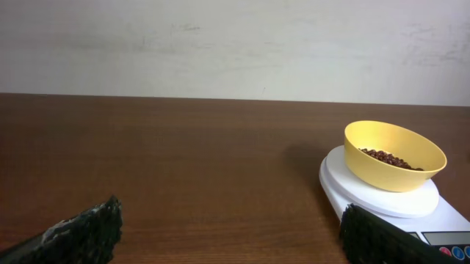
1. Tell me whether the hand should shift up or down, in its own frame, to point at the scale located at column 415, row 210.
down
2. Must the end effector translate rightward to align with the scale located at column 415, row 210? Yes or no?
Yes
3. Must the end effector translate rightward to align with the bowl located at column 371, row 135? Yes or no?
Yes
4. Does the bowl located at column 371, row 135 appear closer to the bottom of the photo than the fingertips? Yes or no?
No
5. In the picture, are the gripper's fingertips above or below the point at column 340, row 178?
Below
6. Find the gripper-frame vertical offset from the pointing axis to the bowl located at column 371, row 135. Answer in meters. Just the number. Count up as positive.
-0.093
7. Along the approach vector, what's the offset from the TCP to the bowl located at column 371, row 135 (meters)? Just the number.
0.258
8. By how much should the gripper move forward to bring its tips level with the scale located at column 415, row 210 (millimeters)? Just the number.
144
